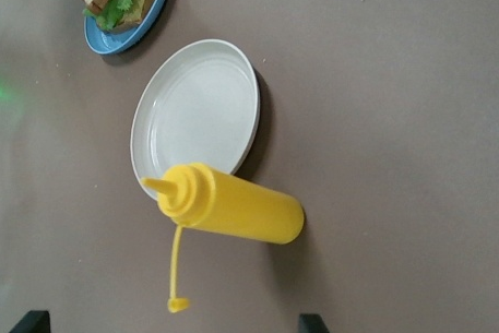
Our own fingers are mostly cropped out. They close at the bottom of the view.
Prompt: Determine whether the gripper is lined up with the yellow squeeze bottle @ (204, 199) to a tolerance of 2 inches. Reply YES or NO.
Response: YES.

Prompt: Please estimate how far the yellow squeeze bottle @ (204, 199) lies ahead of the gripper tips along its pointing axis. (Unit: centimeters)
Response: 13.3 centimeters.

